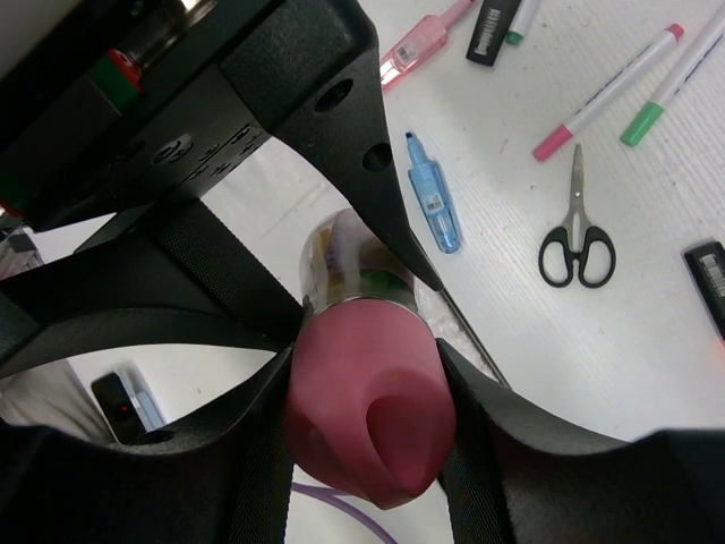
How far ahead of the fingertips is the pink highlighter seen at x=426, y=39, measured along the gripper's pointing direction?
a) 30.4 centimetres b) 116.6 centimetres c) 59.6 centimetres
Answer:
a
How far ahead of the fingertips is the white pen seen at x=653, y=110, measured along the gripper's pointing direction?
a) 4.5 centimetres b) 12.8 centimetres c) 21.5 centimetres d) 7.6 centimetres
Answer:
c
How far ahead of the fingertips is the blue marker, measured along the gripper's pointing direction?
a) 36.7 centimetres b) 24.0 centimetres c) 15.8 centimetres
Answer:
b
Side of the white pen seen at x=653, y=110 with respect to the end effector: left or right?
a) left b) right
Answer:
b
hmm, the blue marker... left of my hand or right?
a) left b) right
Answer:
b
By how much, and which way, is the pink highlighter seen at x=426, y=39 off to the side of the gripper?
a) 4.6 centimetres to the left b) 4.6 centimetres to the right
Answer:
b
